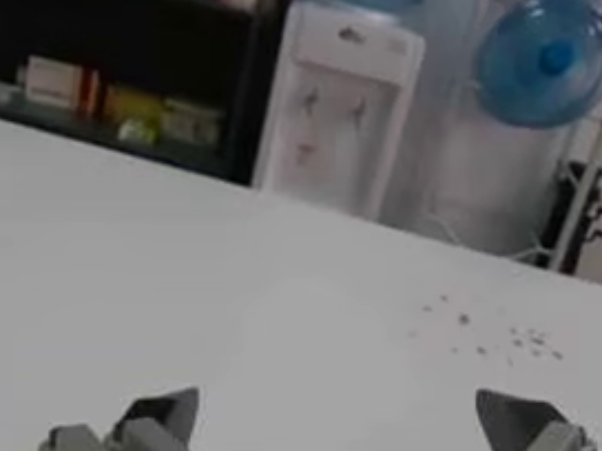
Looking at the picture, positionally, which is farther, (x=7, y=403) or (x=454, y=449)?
(x=454, y=449)

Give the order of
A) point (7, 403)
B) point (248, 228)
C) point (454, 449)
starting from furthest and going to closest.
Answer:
point (248, 228)
point (454, 449)
point (7, 403)

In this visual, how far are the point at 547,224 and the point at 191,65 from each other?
1000 millimetres

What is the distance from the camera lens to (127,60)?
6.354 ft

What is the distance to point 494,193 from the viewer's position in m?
1.943

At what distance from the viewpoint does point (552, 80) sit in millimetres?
1414

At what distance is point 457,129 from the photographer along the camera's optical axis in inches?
74.69

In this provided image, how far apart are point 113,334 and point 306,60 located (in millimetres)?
1197

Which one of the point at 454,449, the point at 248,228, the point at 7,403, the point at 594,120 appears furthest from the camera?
the point at 594,120

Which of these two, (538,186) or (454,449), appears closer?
(454,449)

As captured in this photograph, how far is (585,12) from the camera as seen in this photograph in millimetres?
1506

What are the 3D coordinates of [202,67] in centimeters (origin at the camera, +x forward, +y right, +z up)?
(191.1, -25.5, 40.9)

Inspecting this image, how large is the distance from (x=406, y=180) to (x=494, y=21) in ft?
1.699

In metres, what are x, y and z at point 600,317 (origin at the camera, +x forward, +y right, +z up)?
(0.608, 0.251, -0.077)

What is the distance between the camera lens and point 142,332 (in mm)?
429

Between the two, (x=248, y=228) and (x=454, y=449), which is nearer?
(x=454, y=449)

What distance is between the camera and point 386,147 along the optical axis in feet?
5.215

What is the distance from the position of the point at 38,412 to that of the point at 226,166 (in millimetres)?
1457

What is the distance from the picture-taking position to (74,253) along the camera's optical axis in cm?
49.9

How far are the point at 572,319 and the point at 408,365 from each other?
0.645 ft

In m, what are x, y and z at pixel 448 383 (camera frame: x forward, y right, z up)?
(0.456, 0.092, -0.099)

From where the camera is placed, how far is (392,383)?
0.442 metres

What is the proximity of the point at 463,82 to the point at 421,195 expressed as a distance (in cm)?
44.6
